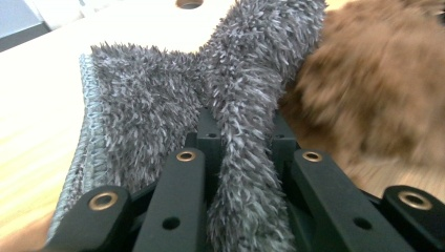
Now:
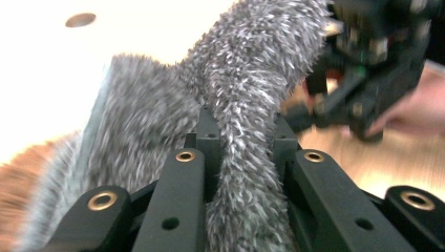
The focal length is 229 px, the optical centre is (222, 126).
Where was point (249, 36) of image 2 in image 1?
moved
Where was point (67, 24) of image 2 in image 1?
[179, 5]
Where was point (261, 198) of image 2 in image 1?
moved
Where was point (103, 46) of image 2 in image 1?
[209, 25]
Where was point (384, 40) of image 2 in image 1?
out of view
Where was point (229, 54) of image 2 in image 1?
moved
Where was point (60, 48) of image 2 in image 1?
[173, 24]
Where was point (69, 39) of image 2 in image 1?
[181, 17]
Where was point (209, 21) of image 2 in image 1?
hidden
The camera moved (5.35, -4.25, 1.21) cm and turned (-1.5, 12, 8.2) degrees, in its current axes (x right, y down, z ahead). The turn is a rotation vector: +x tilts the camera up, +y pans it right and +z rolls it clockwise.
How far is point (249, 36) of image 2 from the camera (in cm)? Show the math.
Same point in image 1: it moved, so can't triangulate
Estimated depth ≈ 10.1 cm
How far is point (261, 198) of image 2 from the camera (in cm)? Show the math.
Same point in image 1: it moved, so can't triangulate
Estimated depth ≈ 7.3 cm
